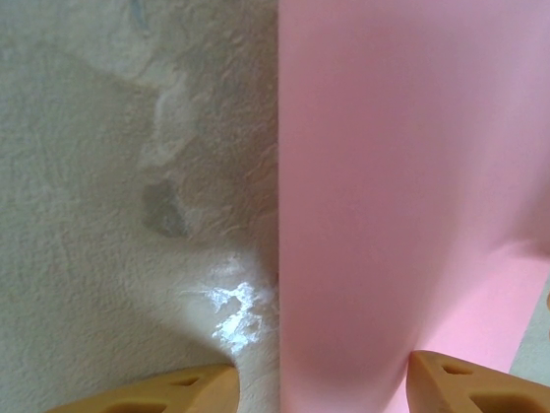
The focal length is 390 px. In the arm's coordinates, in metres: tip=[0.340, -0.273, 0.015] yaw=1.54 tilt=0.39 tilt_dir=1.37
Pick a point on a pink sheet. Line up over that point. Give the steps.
Pink sheet: pixel (447, 120)
Going straight down, the gripper lands at: (309, 360)
Error right in the image ≈ 0.029 m
Error up in the image ≈ 0.057 m
Image right, in the arm's axes = (cos(yaw), sin(yaw)) = (cos(1.54), sin(1.54)) = (0.031, 1.000)
Image up, in the arm's axes = (-sin(yaw), cos(yaw)) = (-1.000, 0.031)
Move = error right × image right + error up × image up = 0.029 × (0.031, 1.000) + 0.057 × (-1.000, 0.031) = (-0.056, 0.031) m
Goal = tip + move = (0.340, -0.273) + (-0.056, 0.031) = (0.284, -0.242) m
Length of the move = √((-0.056)² + 0.031²) = 0.064 m
Lined up already (within 0.02 m)? 0.064 ≥ 0.02, so no
